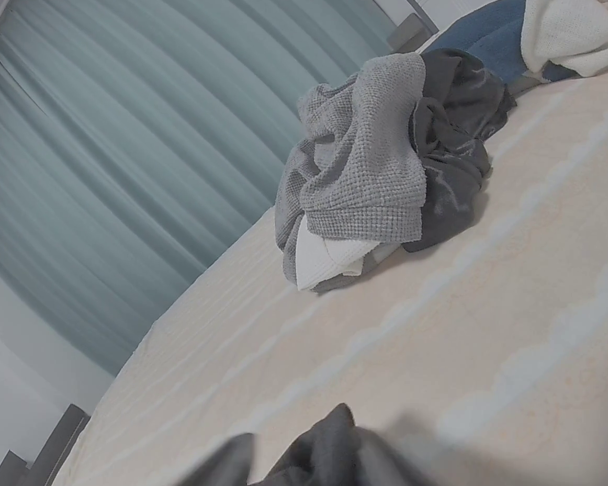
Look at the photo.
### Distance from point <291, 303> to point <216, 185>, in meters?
1.341 m

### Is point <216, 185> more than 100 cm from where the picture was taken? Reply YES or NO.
YES

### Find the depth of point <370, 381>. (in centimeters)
12.6 cm

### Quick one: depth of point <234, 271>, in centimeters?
65.3 cm

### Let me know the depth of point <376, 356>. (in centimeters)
13.8 cm

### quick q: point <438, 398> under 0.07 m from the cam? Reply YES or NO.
NO

